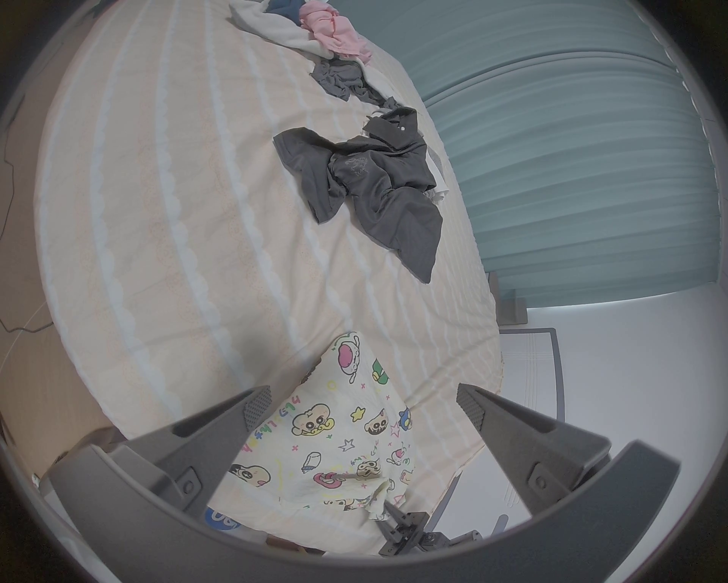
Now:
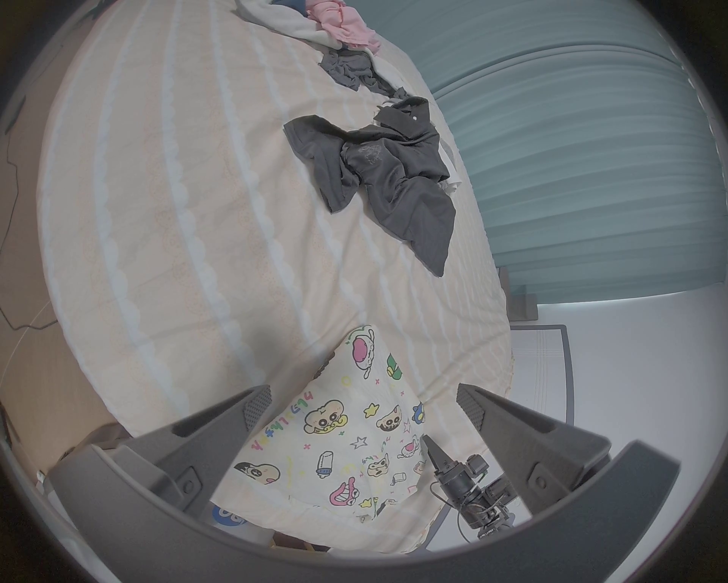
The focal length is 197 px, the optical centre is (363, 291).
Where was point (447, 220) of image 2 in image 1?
[434, 228]
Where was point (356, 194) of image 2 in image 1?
[343, 204]
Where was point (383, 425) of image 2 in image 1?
[371, 428]
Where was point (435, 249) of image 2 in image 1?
[422, 256]
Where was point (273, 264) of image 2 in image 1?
[261, 274]
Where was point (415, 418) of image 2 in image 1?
[402, 424]
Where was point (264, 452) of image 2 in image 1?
[254, 454]
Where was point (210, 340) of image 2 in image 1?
[202, 346]
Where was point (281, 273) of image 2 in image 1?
[270, 282]
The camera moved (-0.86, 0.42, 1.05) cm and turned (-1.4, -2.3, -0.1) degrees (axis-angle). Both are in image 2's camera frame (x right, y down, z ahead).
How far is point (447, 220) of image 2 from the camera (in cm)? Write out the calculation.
Match in image 1: (434, 228)
Lens distortion: too large to triangulate
Depth by eye ≈ 41.4 cm
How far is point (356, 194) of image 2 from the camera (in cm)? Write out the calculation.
Match in image 1: (343, 204)
Lens distortion: small
Without the rotation = (343, 204) rotated by (1.4, 2.3, 0.1) degrees = (351, 198)
Shift in x = 351 - 356 = -5 px, too small to triangulate
Depth by eye ≈ 28.7 cm
